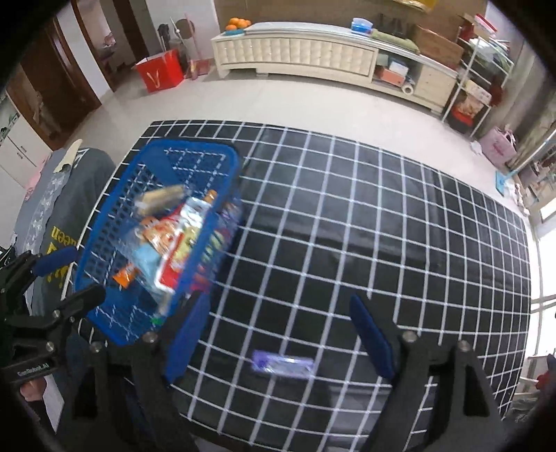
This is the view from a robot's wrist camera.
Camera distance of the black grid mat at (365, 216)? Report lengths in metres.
0.330 m
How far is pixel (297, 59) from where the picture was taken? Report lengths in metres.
1.074 m
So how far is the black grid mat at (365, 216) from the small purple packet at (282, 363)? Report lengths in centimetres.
25.7 cm
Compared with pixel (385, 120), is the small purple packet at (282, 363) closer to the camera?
Yes
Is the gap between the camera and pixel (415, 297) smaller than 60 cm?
Yes
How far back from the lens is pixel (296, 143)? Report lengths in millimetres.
396 mm
